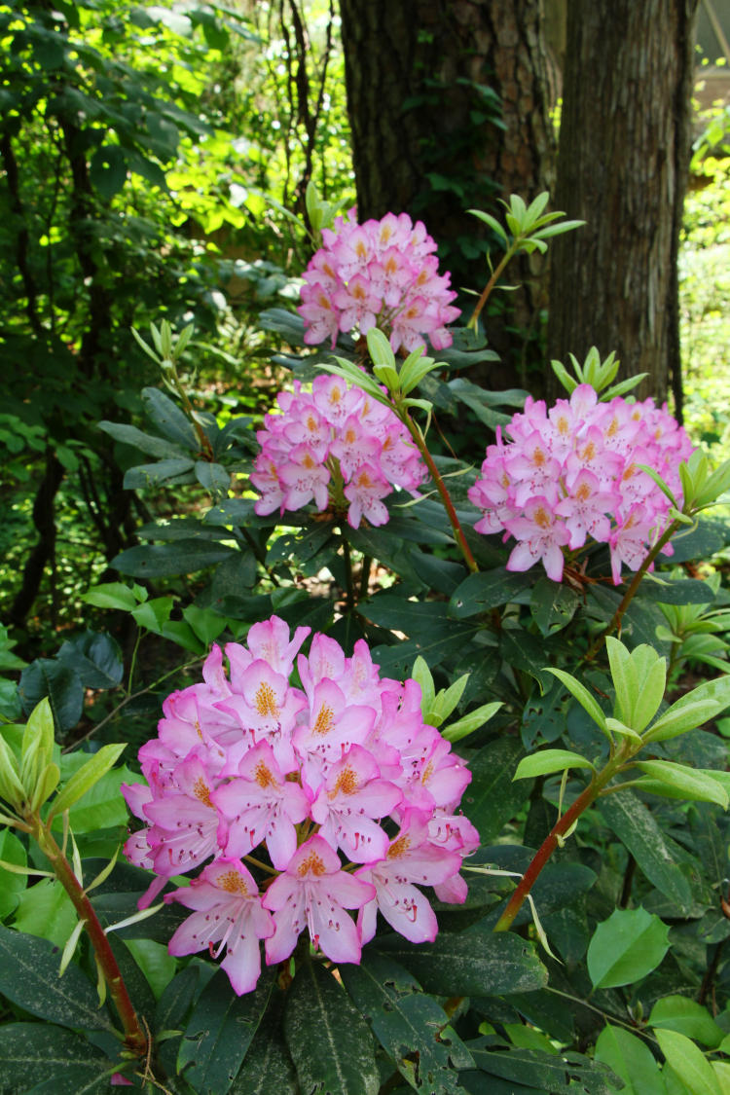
The span of the reddish stem at (96,939) along its longest direction is 101 millimetres.
The breadth of the reddish stem at (96,939) is about 6 millimetres.
The direct distance between the reddish stem at (96,939) and the dark green glossy leaf at (468,962) works out to 171 millimetres.
